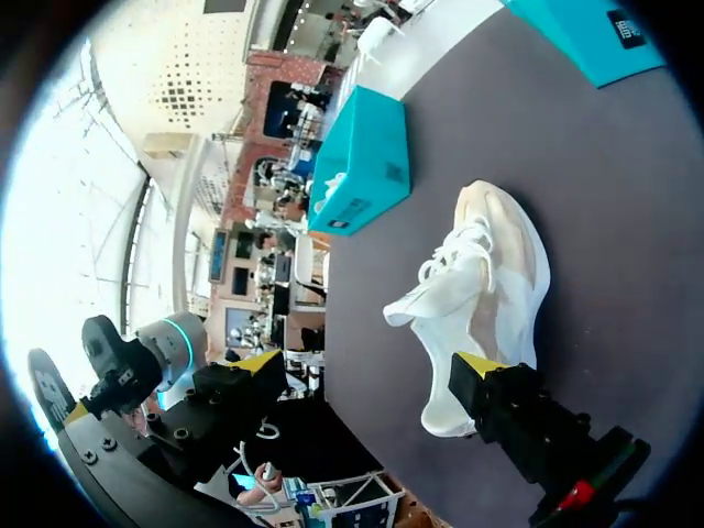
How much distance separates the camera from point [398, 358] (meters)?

0.444 m.

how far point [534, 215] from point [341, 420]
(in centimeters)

85.9 cm.

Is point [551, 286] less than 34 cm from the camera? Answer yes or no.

Yes.

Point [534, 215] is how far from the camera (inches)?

8.5 in.

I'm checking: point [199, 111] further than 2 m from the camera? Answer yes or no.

Yes.

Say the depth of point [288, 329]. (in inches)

95.6 in.

